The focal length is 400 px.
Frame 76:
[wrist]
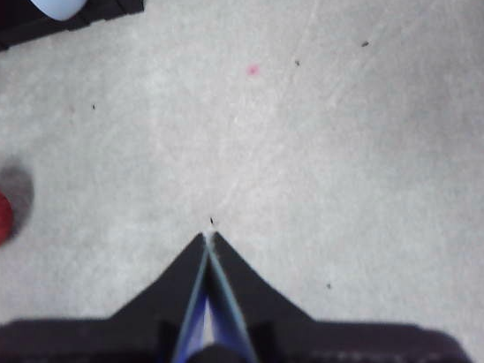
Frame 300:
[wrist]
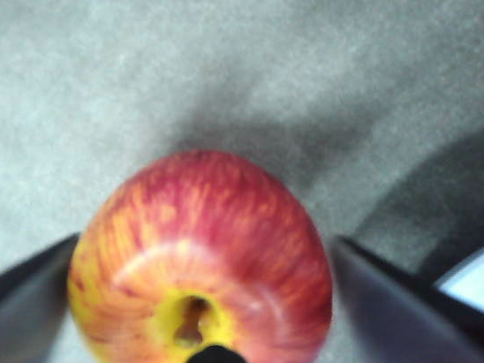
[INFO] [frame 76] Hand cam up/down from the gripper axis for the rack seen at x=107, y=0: up
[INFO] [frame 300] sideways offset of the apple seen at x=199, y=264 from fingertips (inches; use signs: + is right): -0.1
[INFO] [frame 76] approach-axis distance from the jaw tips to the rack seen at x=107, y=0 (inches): 11.3
